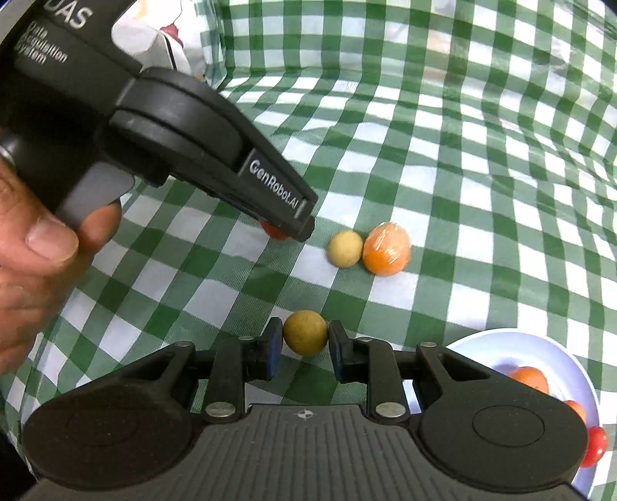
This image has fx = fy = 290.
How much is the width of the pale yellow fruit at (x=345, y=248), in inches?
roughly 1.1in

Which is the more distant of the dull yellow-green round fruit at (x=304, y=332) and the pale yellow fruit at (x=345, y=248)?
The pale yellow fruit is deeper.

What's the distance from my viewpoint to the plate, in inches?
It's roughly 6.3in from the lens.

